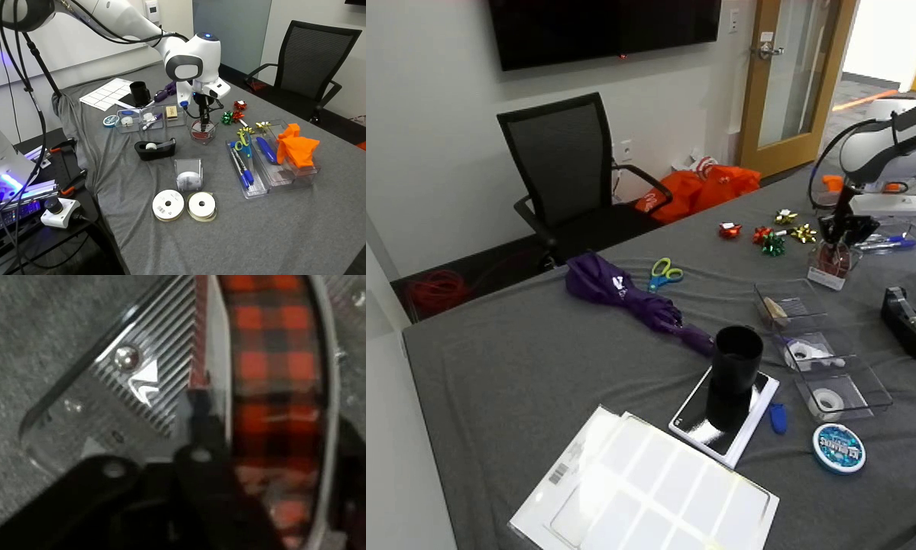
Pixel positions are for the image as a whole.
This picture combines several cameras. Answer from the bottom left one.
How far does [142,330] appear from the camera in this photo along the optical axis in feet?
0.750

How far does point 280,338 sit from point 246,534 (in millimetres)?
63

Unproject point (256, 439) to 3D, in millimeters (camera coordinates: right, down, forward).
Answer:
(17, 6, 144)

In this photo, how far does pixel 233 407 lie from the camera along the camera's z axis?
142 millimetres

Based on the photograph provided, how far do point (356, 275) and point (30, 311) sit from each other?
12.6cm

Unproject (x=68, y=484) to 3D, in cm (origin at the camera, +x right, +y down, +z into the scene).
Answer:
(-2.2, 1.4, 11.6)

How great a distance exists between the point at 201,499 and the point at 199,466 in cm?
1.8

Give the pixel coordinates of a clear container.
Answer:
[164, 339]

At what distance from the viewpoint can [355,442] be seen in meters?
0.142

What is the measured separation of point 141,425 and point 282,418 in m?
0.107

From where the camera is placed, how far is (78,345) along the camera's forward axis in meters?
0.230

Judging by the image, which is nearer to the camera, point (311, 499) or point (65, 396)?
point (311, 499)

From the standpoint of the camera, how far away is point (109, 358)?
0.760 ft

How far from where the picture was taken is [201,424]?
0.147m

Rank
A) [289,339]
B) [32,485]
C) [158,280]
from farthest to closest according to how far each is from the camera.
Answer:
[32,485] > [158,280] > [289,339]

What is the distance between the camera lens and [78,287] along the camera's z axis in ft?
0.728

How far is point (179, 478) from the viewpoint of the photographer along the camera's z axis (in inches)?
4.76

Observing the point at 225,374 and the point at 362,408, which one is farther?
the point at 362,408
